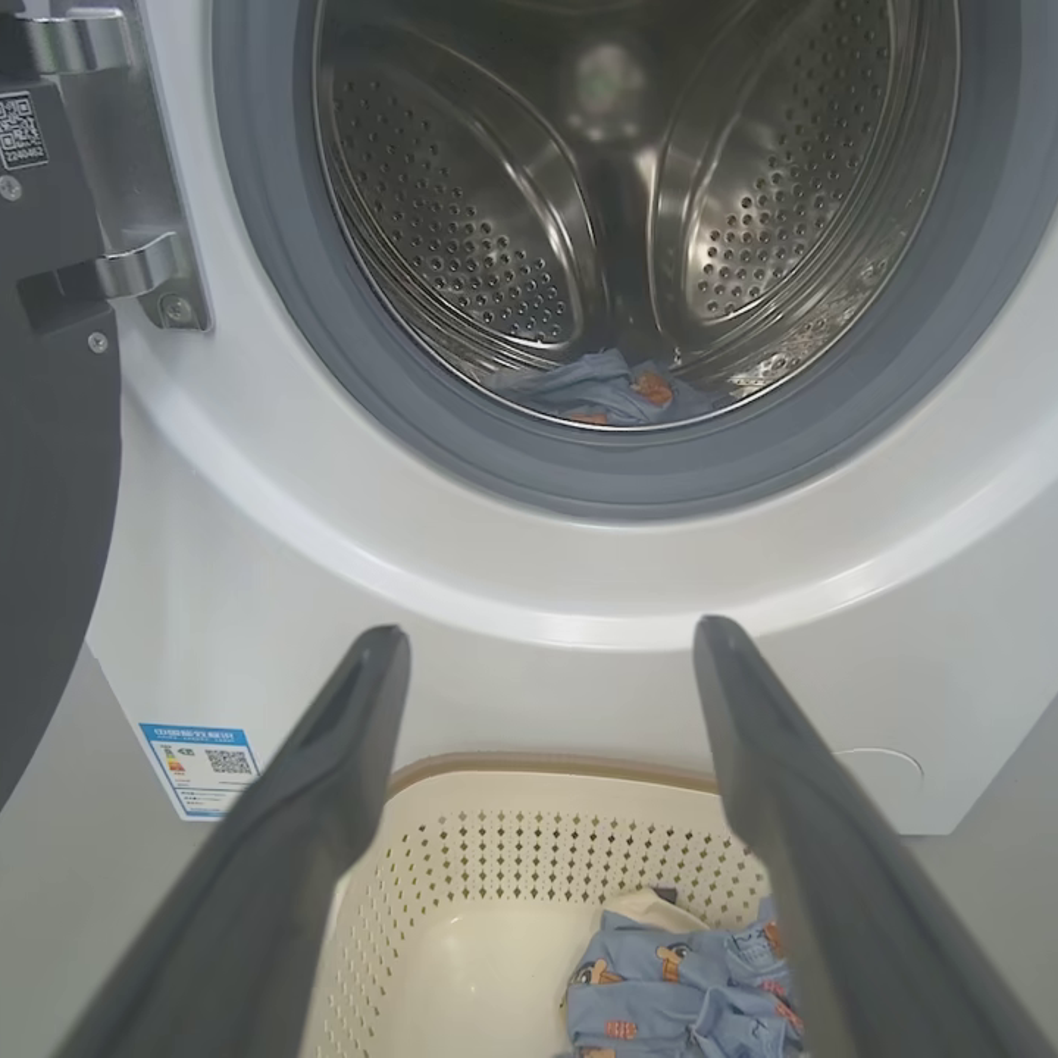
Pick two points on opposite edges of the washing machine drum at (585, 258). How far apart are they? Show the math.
Physical span ~ 31.6 cm
Edges: (260, 258), (1027, 258)
Span in pixels = 1027 - 260 = 767 px
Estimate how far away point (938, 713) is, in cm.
45.6
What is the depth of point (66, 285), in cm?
25.7
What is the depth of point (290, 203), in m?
0.284
